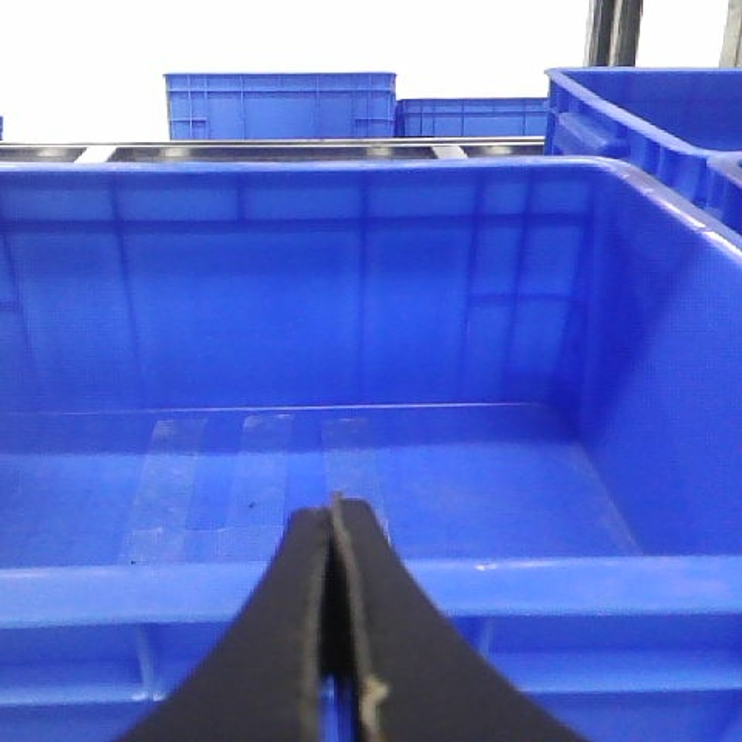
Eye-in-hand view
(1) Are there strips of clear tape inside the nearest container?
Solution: Yes, on its floor
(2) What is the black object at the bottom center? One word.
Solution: Gripper
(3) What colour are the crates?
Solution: Blue
